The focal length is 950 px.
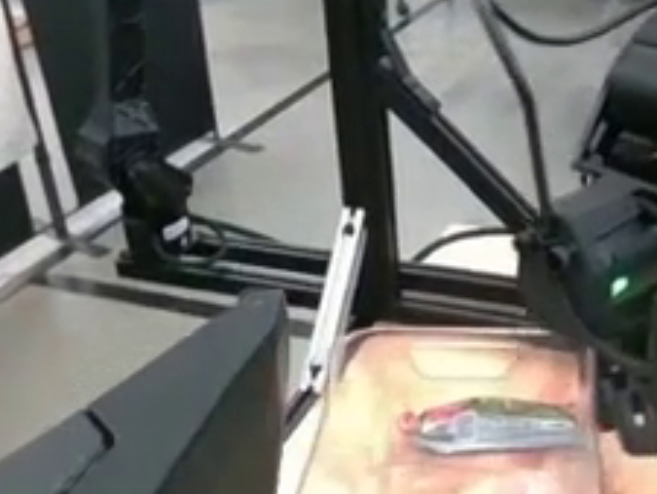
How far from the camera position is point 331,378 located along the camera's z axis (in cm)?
76.8

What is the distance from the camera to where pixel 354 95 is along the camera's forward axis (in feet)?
2.44

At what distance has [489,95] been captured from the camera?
376.2cm

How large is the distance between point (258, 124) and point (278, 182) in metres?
0.52

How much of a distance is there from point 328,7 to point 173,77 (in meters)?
2.81

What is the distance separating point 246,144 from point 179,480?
353.8 cm

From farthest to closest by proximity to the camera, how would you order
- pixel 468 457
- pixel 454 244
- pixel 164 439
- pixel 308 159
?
1. pixel 308 159
2. pixel 454 244
3. pixel 468 457
4. pixel 164 439

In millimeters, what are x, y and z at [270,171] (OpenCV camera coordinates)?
(-200, -272, 3312)

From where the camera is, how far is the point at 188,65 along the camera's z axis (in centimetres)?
348.4

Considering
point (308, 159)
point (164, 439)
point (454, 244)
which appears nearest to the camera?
point (164, 439)

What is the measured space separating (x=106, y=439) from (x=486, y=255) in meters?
0.83

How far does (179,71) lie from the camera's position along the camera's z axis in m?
3.46

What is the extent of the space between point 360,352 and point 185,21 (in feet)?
9.31

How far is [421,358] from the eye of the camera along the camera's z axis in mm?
780

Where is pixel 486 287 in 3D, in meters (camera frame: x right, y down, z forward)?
(0.140, 0.035, 0.832)

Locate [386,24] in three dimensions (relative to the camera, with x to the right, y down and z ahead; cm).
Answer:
(4.6, -17.3, 71.7)

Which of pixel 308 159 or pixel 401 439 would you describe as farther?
pixel 308 159

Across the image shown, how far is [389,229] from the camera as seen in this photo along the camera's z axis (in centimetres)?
79.9

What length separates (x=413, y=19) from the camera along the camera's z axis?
4941mm

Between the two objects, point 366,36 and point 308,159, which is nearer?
point 366,36

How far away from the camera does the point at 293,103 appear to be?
3.88m

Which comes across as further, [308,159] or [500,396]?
[308,159]

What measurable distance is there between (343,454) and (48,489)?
0.64 metres
